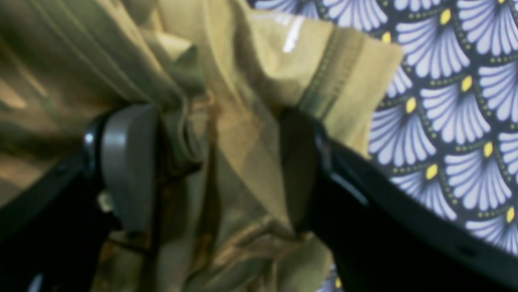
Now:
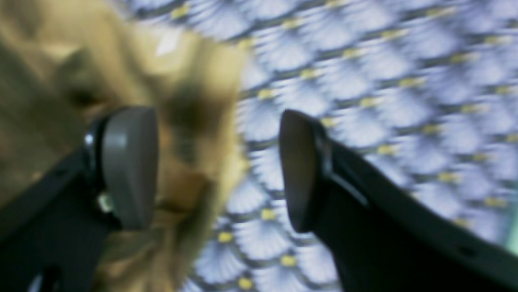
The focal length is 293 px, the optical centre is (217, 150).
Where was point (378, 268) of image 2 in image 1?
on the gripper
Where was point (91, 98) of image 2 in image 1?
[197, 99]
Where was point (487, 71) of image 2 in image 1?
out of view
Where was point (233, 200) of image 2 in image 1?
hidden
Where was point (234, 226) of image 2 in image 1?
hidden
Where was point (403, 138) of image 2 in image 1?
out of view
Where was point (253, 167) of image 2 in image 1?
hidden
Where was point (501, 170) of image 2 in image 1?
out of view
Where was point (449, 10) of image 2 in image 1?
out of view
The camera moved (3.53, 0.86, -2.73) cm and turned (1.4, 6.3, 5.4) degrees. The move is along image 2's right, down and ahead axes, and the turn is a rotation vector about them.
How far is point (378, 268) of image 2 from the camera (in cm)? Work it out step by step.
In image 1: it moves with the camera, so can't triangulate
Depth ≈ 6.7 cm
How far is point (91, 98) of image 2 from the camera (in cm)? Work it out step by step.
In image 1: (197, 99)
Lens distortion: small
With the camera's turn undone = (197, 99) rotated by (-1.4, -6.3, -5.4) degrees = (160, 109)
Parallax in x = 160 − 91 = 69 px
Pixels from centre = 160 − 217 = -57 px
Depth = (focal length × move right − pixels from centre × move ahead) ÷ parallax = (293 × 3.53 − (-57) × (-2.73)) ÷ 69 = (1034.29 − 155.61) ÷ 69 = 878.68 ÷ 69 = 12.7 cm
